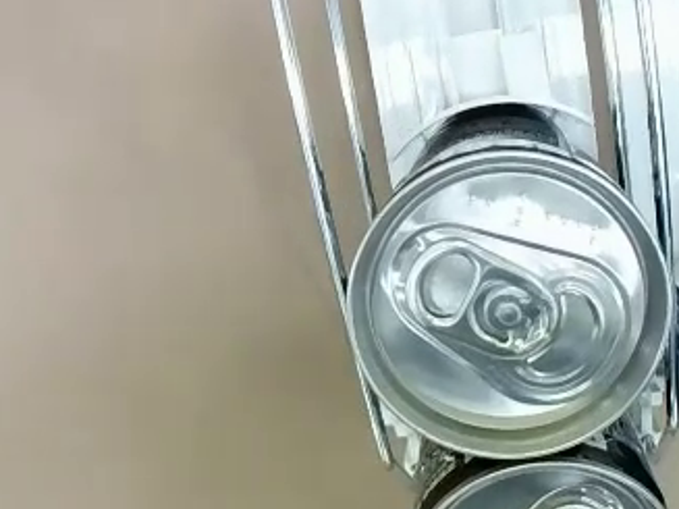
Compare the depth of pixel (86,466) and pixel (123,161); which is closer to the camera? Pixel (123,161).
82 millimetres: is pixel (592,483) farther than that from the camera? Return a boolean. True
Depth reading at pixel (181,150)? 250 millimetres.
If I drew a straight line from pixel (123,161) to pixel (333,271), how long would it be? 83 millimetres.
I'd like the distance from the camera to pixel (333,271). 248 millimetres.
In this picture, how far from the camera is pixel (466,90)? 221 millimetres.
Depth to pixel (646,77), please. 210 millimetres.
